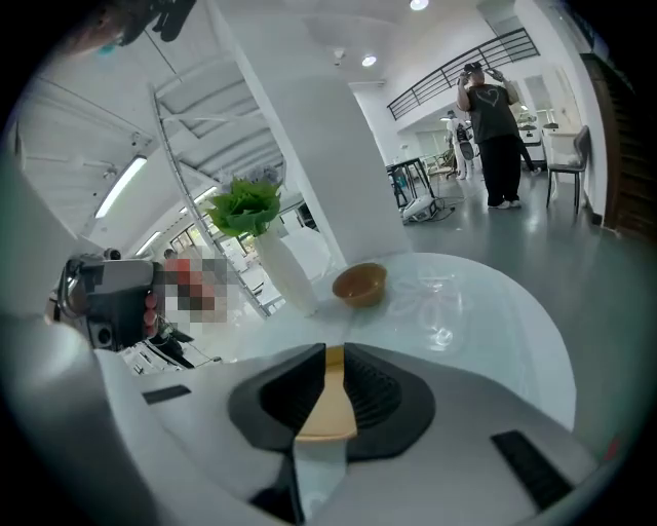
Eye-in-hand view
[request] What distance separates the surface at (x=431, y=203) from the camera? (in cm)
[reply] 159.7 cm from the camera.
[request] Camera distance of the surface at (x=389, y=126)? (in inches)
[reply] It's about 121.3 in away.
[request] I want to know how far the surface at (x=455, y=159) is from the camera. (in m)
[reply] Around 2.492 m.
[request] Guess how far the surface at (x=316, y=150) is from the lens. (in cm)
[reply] Depth: 36.9 cm.
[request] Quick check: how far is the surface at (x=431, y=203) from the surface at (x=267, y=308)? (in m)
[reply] About 2.010 m apart.
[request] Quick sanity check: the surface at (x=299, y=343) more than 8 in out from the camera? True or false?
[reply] True.
